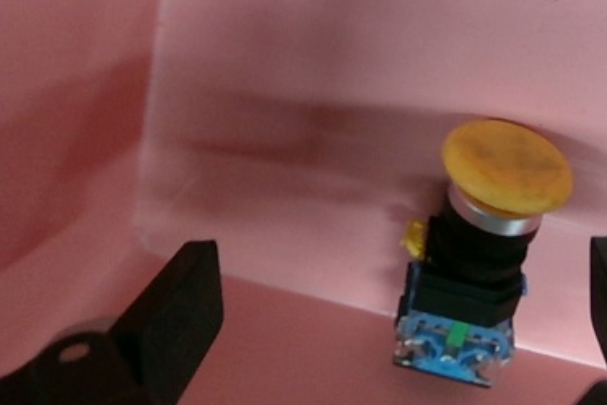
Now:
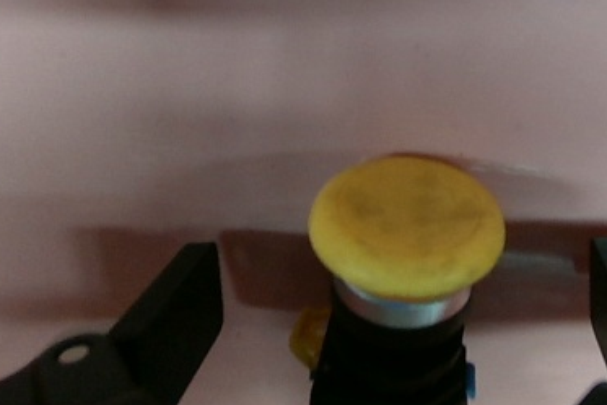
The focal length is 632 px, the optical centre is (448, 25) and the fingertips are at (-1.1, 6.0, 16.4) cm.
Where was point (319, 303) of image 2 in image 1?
[420, 218]
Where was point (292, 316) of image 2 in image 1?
[397, 225]
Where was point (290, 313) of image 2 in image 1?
[397, 222]
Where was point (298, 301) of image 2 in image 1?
[404, 214]
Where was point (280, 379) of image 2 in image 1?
[380, 272]
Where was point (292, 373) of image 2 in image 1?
[389, 268]
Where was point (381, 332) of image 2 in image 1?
[486, 235]
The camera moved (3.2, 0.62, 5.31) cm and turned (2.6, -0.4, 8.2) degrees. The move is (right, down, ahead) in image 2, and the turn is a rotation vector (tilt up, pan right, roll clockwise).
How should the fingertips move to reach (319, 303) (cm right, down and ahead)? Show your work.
In image 1: (420, 218)
Lens distortion: small
Corrected for the turn = (420, 218) rotated by (-2.6, 0.4, -8.2) degrees = (454, 251)
Disparity in x = 454 − 319 = 135 px
Pixels from centre = 454 − 448 = 6 px
Depth = (focal length × move right − pixels from centre × move ahead) / disparity = (632 × 3.2 − 6 × 5.31) / 135 = (2022.4 − 31.86) / 135 = 1990.54 / 135 = 14.7 cm
Right of the camera = (x − centre x) × depth / focal length = (319 − 448) × 14.7 / 632 = -3.0 cm
Down from the camera = (y − centre y) × depth / focal length = (303 − 25) × 14.7 / 632 = 6.5 cm
From the fingertips = (right, down, depth) − fingertips = (-3.0, 6.5, 14.7) − (-1.1, 6.0, 16.4) = (-1.9, 0.5, -1.7) cm
Would the fingertips close on that exact spot? yes
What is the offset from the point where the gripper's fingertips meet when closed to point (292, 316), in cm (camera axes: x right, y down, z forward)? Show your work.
In image 1: (397, 225)
Lens distortion: small
Corrected for the turn = (397, 225) rotated by (-2.6, 0.4, -8.2) degrees = (432, 262)
Disparity in x = 432 − 292 = 140 px
Pixels from centre = 432 − 448 = -16 px
Depth = (focal length × move right − pixels from centre × move ahead) / disparity = (632 × 3.2 − (-16) × 5.31) / 140 = (2022.4 − (-84.96)) / 140 = 2107.36 / 140 = 15.1 cm
Right of the camera = (x − centre x) × depth / focal length = (292 − 448) × 15.1 / 632 = -3.7 cm
Down from the camera = (y − centre y) × depth / focal length = (316 − 25) × 15.1 / 632 = 7.0 cm
From the fingertips = (right, down, depth) − fingertips = (-3.7, 7.0, 15.1) − (-1.1, 6.0, 16.4) = (-2.6, 1.0, -1.3) cm
Would the fingertips close on that exact spot? maybe
